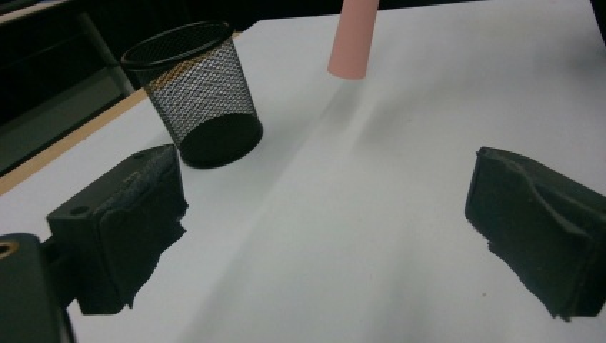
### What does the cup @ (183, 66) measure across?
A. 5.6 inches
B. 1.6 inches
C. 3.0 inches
C. 3.0 inches

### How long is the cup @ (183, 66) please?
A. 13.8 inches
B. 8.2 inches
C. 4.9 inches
C. 4.9 inches

